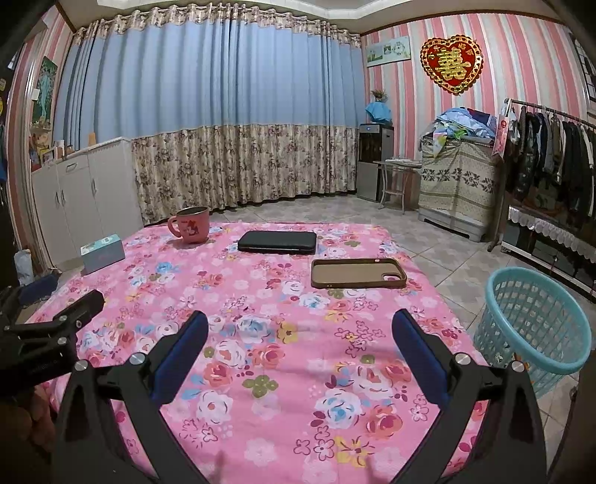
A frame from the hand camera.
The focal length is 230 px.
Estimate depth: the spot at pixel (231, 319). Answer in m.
approximately 0.253 meters

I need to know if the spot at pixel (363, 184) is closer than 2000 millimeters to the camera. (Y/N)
N

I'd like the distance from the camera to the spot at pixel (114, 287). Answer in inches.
approximately 12.1 inches

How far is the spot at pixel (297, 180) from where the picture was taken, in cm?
approximately 280.8 centimeters

